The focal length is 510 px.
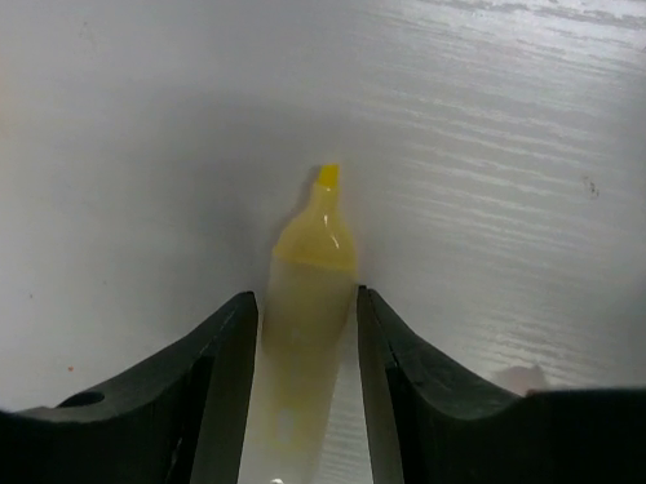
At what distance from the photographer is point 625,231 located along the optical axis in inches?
5.50

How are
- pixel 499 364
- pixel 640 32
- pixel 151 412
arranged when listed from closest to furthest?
pixel 151 412 → pixel 640 32 → pixel 499 364

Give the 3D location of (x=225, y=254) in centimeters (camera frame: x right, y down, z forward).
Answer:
(-2.9, 0.4, 15.1)

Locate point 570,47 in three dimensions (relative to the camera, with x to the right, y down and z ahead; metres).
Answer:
(0.063, -0.050, 0.128)

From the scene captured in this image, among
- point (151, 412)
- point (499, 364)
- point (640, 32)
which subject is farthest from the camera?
point (499, 364)

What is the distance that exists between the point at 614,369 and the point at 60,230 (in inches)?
6.75

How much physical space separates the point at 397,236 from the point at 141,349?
0.289ft

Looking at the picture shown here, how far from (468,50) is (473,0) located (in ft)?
0.04

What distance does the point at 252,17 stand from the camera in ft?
0.43

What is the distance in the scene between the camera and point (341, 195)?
0.471 ft

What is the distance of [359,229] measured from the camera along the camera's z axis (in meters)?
0.15

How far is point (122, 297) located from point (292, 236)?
0.190ft

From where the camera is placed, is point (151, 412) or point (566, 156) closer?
point (151, 412)

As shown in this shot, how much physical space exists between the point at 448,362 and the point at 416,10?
0.09 meters

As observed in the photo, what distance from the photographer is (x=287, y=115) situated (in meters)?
0.14

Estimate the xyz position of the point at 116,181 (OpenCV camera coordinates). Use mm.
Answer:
(-60, -18, 148)

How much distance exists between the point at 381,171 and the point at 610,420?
0.11 meters

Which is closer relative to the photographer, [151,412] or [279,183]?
[151,412]

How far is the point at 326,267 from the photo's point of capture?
0.15 metres

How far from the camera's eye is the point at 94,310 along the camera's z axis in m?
0.16

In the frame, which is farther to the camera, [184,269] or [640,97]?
[184,269]

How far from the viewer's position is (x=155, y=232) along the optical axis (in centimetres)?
15.1

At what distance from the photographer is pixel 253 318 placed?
140 millimetres
